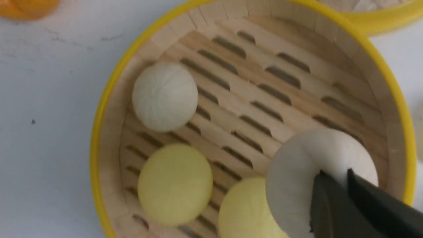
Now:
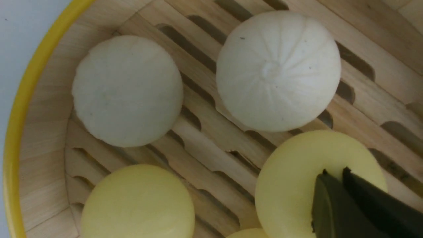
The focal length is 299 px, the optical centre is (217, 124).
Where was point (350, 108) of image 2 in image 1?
[299, 92]
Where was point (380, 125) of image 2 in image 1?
[320, 99]
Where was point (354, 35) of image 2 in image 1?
[295, 50]
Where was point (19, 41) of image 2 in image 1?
[78, 85]
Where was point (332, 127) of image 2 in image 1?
[291, 105]
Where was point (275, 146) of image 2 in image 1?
[258, 122]
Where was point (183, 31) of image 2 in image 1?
[194, 60]
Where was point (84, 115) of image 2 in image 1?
[140, 108]
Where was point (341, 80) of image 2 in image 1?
[290, 75]
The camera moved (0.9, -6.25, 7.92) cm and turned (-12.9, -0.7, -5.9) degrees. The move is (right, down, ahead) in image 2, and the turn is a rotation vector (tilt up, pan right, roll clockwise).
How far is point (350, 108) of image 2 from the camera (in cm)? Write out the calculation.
Match in image 1: (299, 92)
Lens distortion: small
Corrected for the turn = (299, 92) rotated by (12.9, 0.7, 5.9) degrees = (314, 30)
Parallax in y = 30 - 108 = -78 px
Pixels from centre = 30 - 124 = -94 px
Depth = (focal length * move down - pixels from centre * move ahead) / parallax = (299 * (-6.25) - (-94) * 7.92) / (-78) = (-1868.75 - (-744.48)) / (-78) = -1124.27 / (-78) = 14.4 cm
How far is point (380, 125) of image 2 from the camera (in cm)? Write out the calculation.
Match in image 1: (320, 99)
Lens distortion: small
Corrected for the turn = (320, 99) rotated by (12.9, 0.7, 5.9) degrees = (334, 40)
Parallax in y = 40 - 125 = -85 px
Pixels from centre = 40 - 124 = -84 px
Depth = (focal length * move down - pixels from centre * move ahead) / parallax = (299 * (-6.25) - (-84) * 7.92) / (-85) = (-1868.75 - (-665.28)) / (-85) = -1203.47 / (-85) = 14.2 cm
